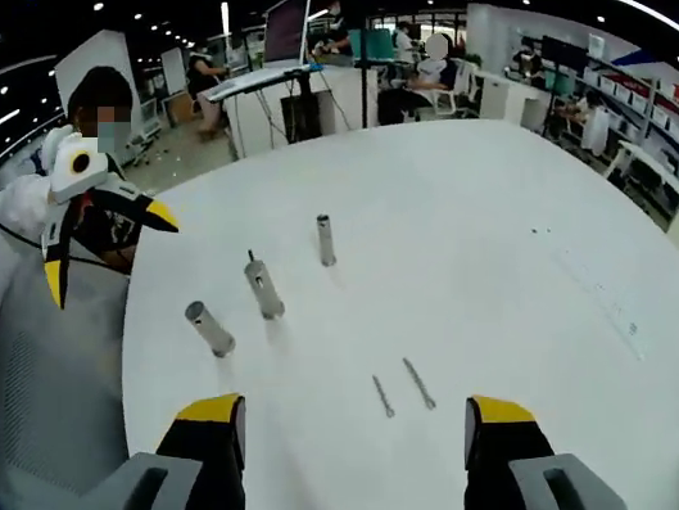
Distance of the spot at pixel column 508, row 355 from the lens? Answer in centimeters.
It's about 21.2 cm away.
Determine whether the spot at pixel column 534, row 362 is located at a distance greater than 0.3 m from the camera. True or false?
False
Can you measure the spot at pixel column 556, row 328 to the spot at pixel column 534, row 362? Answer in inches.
My estimate is 2.3 in.
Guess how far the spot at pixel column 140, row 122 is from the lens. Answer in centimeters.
Estimated at 290.3 cm.
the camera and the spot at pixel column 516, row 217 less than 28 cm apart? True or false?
False
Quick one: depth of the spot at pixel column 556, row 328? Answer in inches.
That's 8.8 in.
